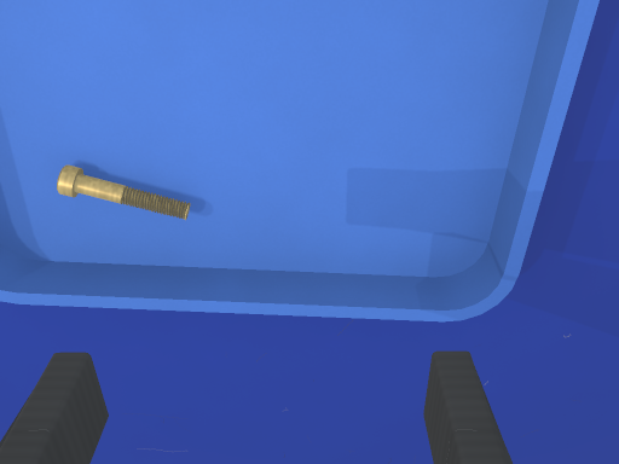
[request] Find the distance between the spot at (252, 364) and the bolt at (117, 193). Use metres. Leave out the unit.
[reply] 0.089
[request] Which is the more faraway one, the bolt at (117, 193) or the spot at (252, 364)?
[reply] spot at (252, 364)
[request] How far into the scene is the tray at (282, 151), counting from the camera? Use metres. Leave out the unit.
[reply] 0.167
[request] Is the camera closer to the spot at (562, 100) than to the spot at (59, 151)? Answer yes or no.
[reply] yes
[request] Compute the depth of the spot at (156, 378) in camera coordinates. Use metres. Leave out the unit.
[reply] 0.223
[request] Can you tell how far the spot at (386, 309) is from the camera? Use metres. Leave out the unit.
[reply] 0.175
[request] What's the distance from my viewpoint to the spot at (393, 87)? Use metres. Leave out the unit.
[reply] 0.156
